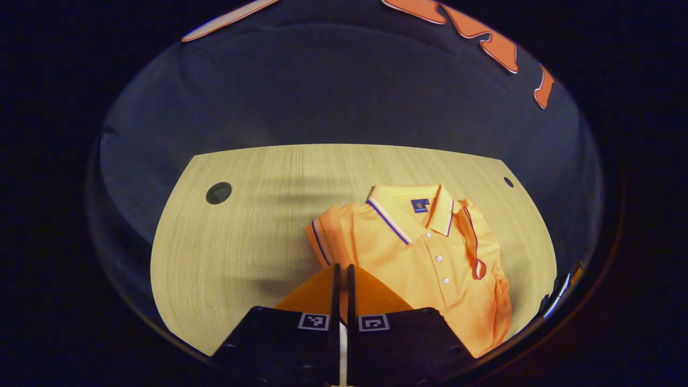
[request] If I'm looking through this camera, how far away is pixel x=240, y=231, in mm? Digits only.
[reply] 218
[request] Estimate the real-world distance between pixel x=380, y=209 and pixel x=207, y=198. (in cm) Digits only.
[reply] 30.9
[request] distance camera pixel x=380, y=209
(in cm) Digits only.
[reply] 27.1
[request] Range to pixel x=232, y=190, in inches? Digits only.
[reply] 10.4
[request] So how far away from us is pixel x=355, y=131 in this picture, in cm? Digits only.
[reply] 35.4
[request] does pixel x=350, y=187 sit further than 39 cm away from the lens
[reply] no
